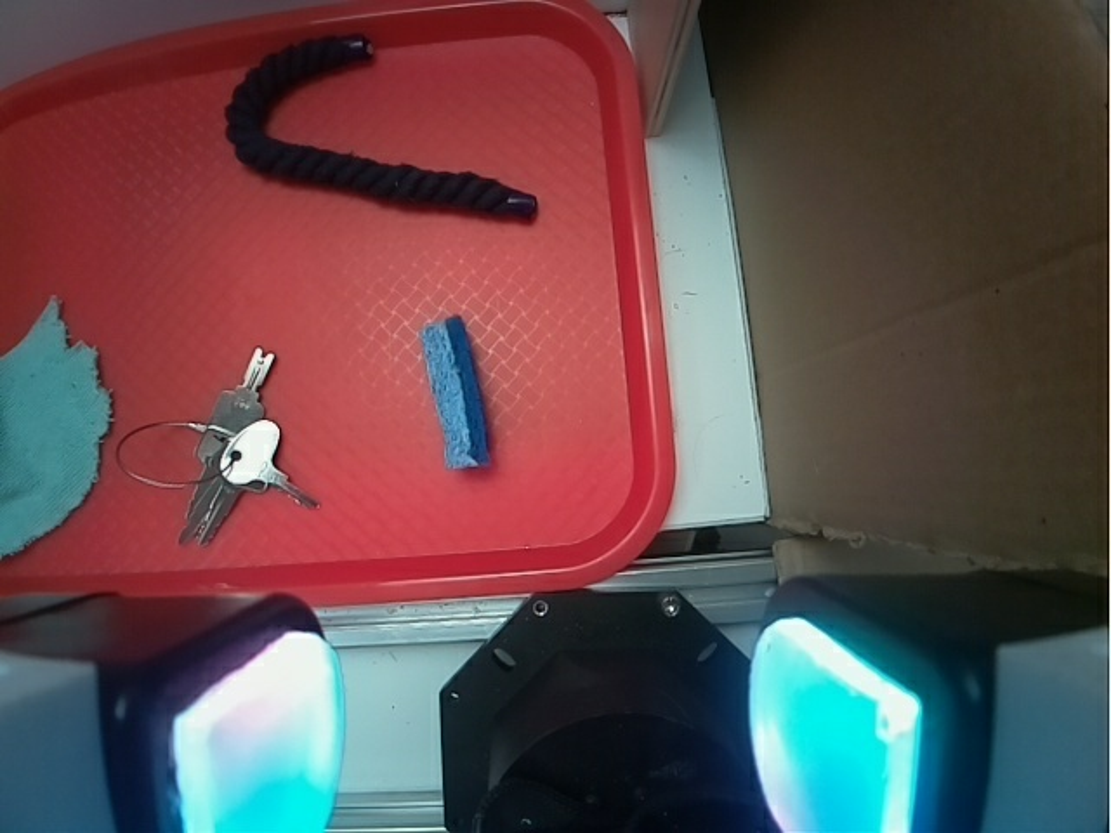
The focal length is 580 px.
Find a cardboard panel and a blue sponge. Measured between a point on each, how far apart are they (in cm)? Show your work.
Cardboard panel: pixel (919, 259), depth ≈ 16.5 cm
Blue sponge: pixel (457, 394), depth ≈ 27.4 cm
Difference in the image plane ≈ 15.5 cm
Depth difference = 27.4 - 16.5 = 10.9 cm
Total distance = √(difference in the image plane² + depth difference²) = √(15.5² + 10.9²) = 18.9 cm
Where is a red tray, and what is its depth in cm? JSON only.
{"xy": [646, 347], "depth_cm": 28.0}
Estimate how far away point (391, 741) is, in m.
0.28
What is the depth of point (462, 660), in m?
0.28
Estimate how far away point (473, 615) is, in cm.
27.9
